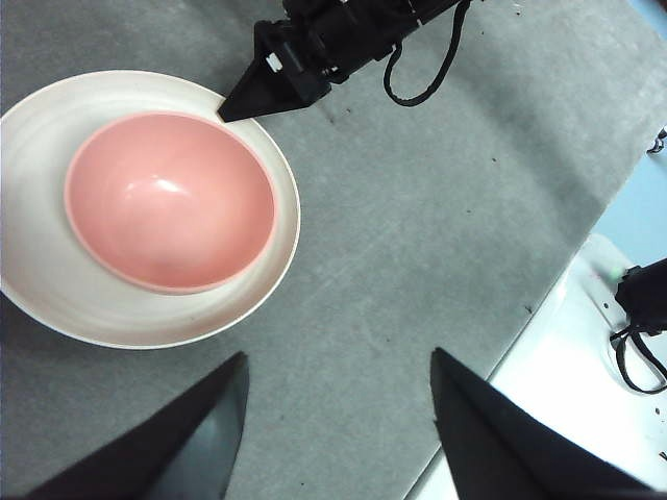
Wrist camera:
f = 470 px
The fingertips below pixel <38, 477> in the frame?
no
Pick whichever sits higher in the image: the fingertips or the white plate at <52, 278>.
the white plate at <52, 278>
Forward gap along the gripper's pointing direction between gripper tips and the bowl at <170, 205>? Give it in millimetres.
about 211 millimetres
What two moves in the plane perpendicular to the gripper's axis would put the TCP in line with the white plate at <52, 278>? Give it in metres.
left by 0.162 metres, then down by 0.037 metres
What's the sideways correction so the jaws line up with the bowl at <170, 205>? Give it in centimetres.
left by 11.8 centimetres
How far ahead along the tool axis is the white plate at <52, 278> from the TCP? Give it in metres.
about 0.139 metres
